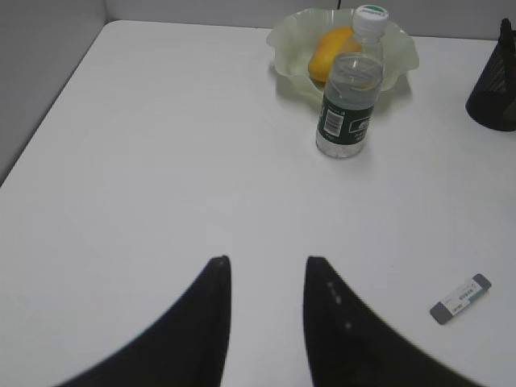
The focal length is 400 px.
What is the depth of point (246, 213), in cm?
42.9
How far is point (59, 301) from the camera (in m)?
0.359
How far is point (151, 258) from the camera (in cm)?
39.0
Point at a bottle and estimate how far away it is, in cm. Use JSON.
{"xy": [353, 84], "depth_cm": 41.1}
